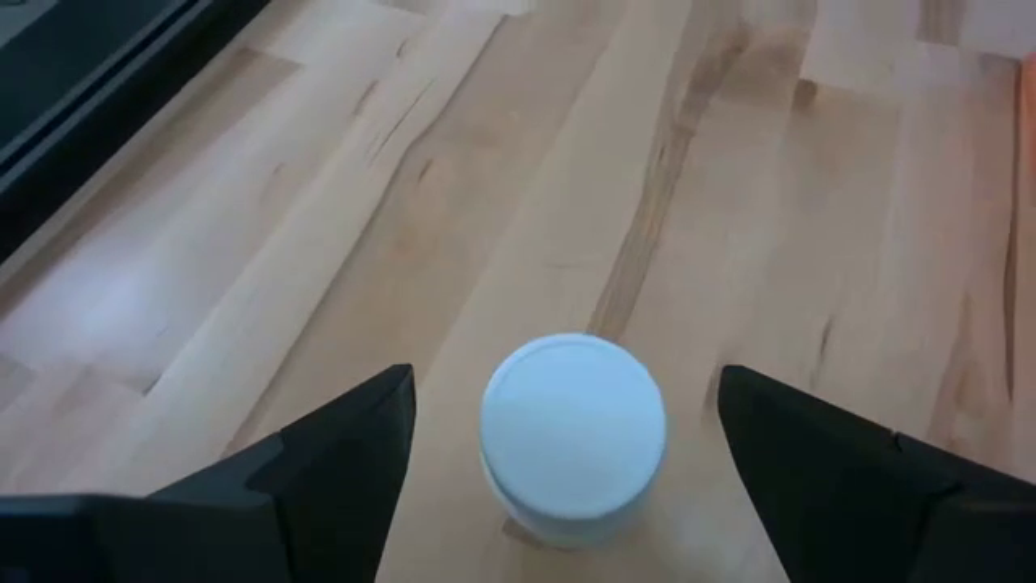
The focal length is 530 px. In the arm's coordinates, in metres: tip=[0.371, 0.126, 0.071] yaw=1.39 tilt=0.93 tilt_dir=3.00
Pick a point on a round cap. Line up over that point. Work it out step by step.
Round cap: at (573, 412)
Where the gripper would land: (571, 388)
Offset right in the picture ~ 0.000 m
Offset up in the picture ~ -0.006 m
Picture right, in the arm's axes = (cos(yaw), sin(yaw)) = (cos(1.39), sin(1.39)) = (0.180, 0.984)
Picture up, in the arm's axes = (-sin(yaw), cos(yaw)) = (-0.984, 0.180)
Move = offset right * picture right + offset up * picture up = 0.000 * (0.180, 0.984) + (-0.006) * (-0.984, 0.180) = (0.006, -0.001) m
New position = tip + move = (0.371, 0.126) + (0.006, -0.001) = (0.377, 0.125) m
Length of the move = sqrt(0.006**2 + (-0.001)**2) = 0.006 m
Lined up before moving (within 0.02 m)? 0.006 < 0.02, so yes
